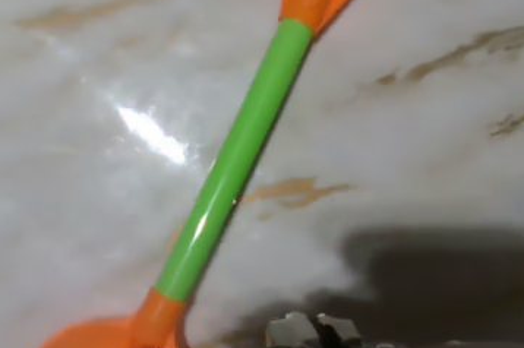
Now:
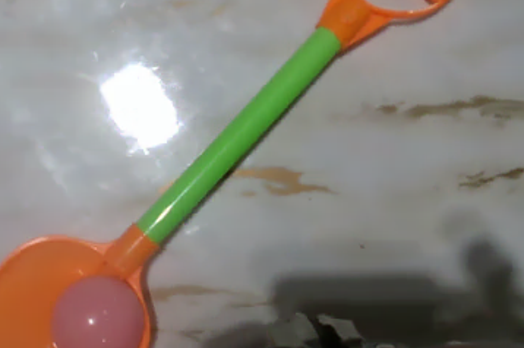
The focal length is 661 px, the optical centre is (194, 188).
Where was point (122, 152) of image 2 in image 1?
[121, 213]
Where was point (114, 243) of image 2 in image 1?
[137, 314]
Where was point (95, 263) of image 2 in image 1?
[124, 341]
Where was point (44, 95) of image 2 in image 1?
[20, 181]
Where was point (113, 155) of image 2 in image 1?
[112, 218]
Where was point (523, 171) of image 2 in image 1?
out of view
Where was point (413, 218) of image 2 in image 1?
[450, 187]
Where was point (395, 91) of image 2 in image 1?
[387, 58]
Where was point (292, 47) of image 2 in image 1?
[261, 47]
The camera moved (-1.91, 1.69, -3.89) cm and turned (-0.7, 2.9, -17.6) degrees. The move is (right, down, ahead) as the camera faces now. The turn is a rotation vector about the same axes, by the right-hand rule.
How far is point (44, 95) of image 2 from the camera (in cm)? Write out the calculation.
Same point in image 1: (20, 181)
Lens distortion: small
Corrected for the turn = (20, 181) rotated by (0.7, -2.9, 17.6) degrees = (-4, 115)
Shift in x = -4 - 44 = -48 px
Pixels from centre = -4 - 194 = -198 px
Depth = (focal length * move right - pixels from centre * move ahead) / shift = (661 * (-1.91) - (-198) * (-3.89)) / (-48) = (-1262.51 - 770.22) / (-48) = -2032.73 / (-48) = 42.3 cm
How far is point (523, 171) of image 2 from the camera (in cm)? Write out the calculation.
Same point in image 1: out of view, so can't triangulate
Estimated depth ~ 42.3 cm
